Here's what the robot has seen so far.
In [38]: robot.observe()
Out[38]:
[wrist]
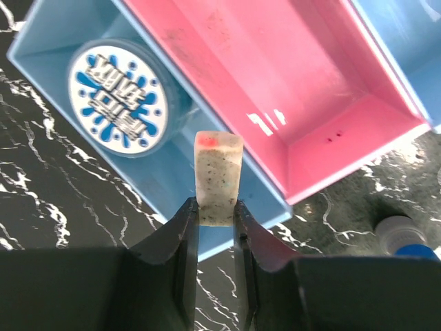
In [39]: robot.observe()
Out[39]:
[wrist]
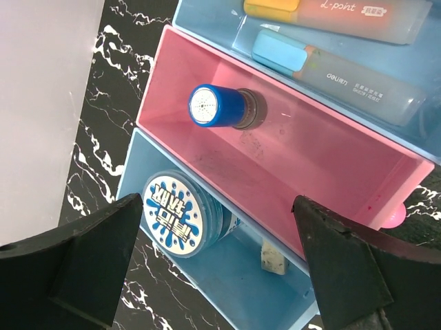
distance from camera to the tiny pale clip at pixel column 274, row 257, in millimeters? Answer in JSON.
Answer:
{"result_mm": 216}
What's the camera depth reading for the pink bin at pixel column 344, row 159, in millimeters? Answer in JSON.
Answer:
{"result_mm": 189}
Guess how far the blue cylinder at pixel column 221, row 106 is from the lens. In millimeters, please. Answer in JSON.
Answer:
{"result_mm": 167}
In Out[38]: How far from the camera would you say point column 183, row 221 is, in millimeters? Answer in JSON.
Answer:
{"result_mm": 104}
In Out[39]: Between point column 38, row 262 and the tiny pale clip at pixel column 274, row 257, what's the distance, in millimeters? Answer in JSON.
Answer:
{"result_mm": 180}
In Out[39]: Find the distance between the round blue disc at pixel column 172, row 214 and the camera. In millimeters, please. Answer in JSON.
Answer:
{"result_mm": 190}
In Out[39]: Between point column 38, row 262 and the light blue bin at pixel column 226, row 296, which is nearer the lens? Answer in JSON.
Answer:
{"result": "point column 38, row 262"}
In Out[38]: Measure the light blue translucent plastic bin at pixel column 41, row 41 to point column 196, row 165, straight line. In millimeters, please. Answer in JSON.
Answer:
{"result_mm": 121}
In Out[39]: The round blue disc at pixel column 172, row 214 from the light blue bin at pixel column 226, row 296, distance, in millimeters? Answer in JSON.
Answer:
{"result_mm": 71}
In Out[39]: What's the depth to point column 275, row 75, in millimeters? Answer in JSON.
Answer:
{"result_mm": 138}
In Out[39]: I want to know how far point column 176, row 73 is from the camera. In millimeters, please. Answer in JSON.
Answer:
{"result_mm": 202}
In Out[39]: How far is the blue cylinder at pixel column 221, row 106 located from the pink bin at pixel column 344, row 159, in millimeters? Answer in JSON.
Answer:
{"result_mm": 95}
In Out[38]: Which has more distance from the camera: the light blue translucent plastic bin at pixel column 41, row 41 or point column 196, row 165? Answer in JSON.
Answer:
{"result": "light blue translucent plastic bin at pixel column 41, row 41"}
